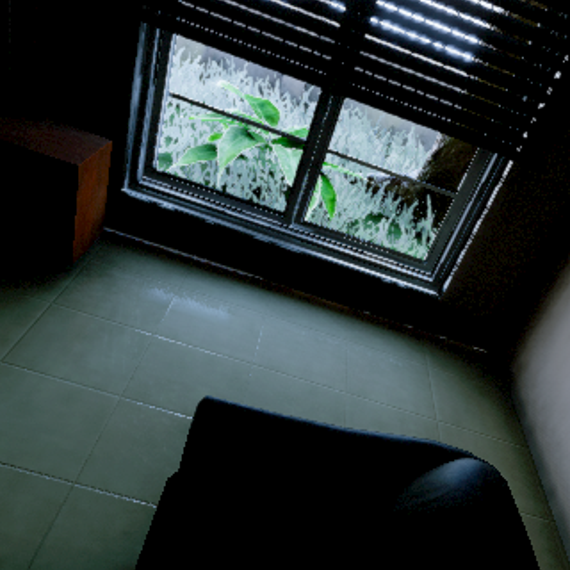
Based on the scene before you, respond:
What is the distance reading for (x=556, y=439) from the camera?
2689 millimetres

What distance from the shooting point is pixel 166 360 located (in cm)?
265

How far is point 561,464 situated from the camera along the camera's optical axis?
257cm

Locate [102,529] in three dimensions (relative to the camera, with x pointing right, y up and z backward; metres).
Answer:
(-0.61, -0.81, -1.77)

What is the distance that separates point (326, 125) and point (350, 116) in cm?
639

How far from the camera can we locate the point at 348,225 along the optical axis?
6080 millimetres

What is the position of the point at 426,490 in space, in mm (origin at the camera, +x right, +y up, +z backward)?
(324, -475, -1235)

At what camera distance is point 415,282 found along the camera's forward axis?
3517 mm

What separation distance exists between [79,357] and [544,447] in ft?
7.51

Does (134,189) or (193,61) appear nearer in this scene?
(134,189)

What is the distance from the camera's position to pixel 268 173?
21.9ft

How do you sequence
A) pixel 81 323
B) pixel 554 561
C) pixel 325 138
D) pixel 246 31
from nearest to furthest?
pixel 554 561 → pixel 81 323 → pixel 246 31 → pixel 325 138

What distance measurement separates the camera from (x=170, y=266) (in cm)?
342

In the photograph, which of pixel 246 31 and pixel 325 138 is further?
pixel 325 138

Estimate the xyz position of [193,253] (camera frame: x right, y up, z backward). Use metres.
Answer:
(-0.56, 0.15, -3.59)

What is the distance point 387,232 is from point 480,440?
3.21 meters

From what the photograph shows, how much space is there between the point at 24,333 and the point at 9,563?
45.6 inches

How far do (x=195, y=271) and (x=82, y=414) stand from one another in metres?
1.40

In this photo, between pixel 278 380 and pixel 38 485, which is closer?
pixel 38 485

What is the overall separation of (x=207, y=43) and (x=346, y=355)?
1682 millimetres

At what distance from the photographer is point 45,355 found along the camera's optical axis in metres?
2.44

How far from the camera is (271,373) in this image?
2.80m

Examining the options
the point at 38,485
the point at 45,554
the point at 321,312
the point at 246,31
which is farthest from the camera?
the point at 321,312
